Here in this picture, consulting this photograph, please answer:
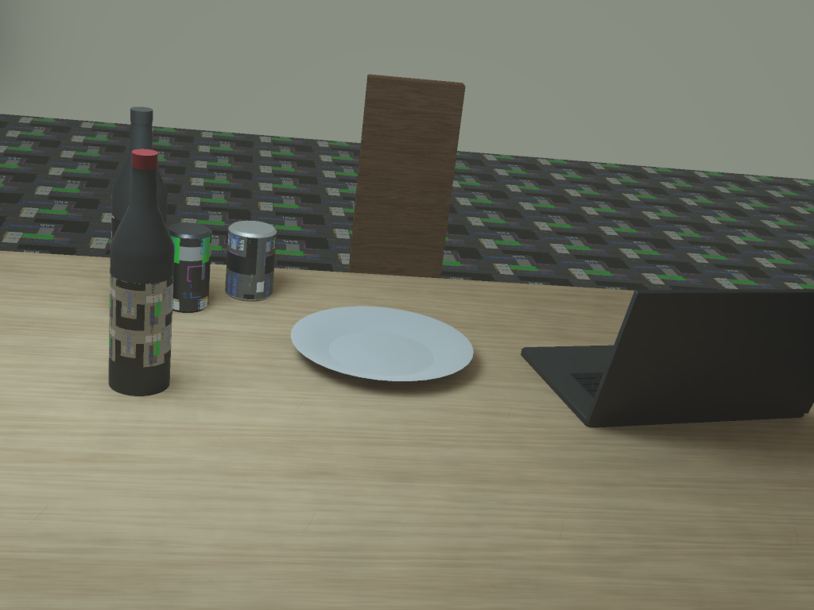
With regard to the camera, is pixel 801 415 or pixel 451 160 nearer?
pixel 801 415

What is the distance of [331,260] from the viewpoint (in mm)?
4269

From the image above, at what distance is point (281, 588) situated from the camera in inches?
40.51

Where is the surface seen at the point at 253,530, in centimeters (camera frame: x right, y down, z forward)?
(-15.7, 23.0, 111.1)

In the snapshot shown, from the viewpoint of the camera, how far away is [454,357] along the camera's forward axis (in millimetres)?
1542

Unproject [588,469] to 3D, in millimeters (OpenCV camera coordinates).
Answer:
(218, 198, 1309)

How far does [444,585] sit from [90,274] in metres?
0.907

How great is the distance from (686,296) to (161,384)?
65.5 cm

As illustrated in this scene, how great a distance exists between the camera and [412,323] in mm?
1639

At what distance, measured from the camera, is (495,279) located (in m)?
4.275

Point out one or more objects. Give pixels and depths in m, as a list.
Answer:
- plate [381,343]: 1.583 m

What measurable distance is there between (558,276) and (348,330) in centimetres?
288.5

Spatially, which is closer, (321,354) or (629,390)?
(629,390)

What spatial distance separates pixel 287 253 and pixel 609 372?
3035 mm

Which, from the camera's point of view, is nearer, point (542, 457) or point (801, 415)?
point (542, 457)

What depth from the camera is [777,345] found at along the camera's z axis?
1.406 metres

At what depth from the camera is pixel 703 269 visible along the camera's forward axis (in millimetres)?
4698

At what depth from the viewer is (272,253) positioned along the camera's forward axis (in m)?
1.677
